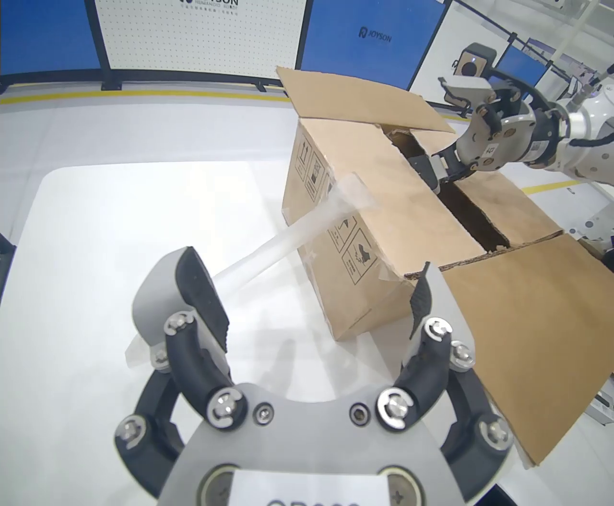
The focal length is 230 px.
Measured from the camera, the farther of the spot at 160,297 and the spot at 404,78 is the spot at 404,78.
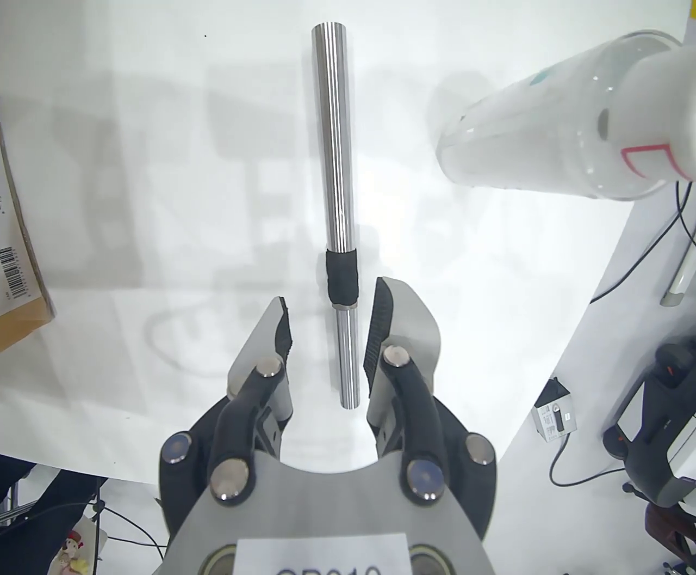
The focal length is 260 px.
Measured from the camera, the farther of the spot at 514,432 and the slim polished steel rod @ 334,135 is the spot at 514,432.
